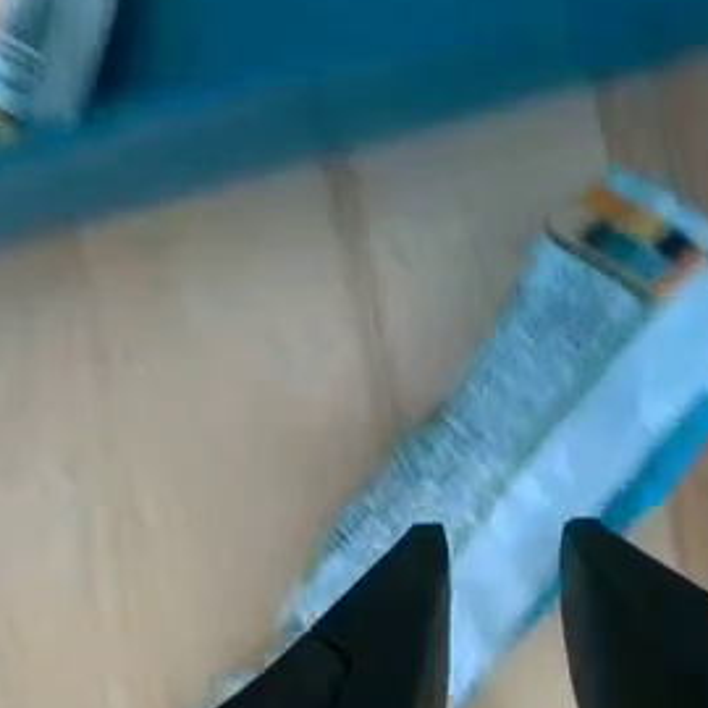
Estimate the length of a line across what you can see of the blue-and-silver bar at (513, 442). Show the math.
Real span: about 3.6 cm
Edges: (450, 397), (629, 525)
Span in the image = sqrt((629 - 450)^2 + (525 - 397)^2) = 220 px
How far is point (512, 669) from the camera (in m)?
0.153
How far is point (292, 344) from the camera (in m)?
0.151
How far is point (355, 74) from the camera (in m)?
0.087
